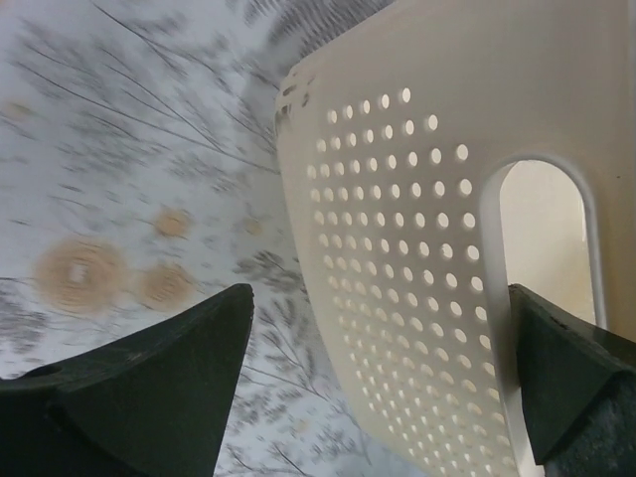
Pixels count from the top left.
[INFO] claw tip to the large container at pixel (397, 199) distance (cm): 3
